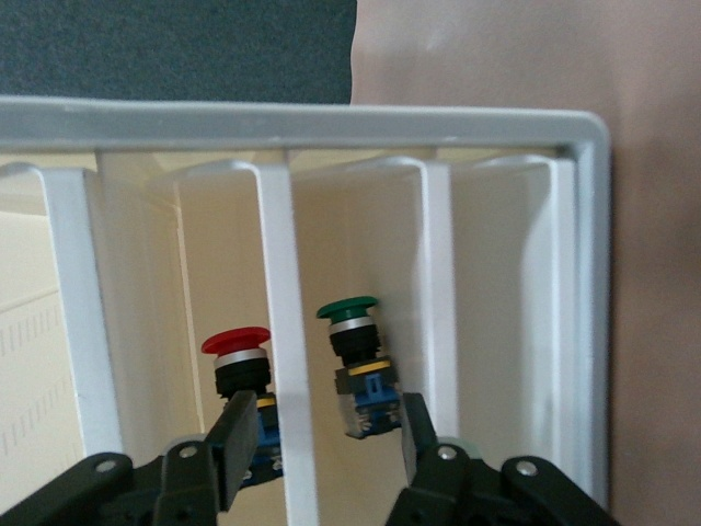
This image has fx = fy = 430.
The drawer cabinet at pixel x=328, y=119 has a depth from the camera of 15.1 centimeters.
Relative to the camera, the spot at x=539, y=377 sits at a depth of 22.4 centimeters.
Between the spot at x=632, y=119 and the spot at x=457, y=459, the nearer to the camera turns out to be the spot at x=457, y=459.
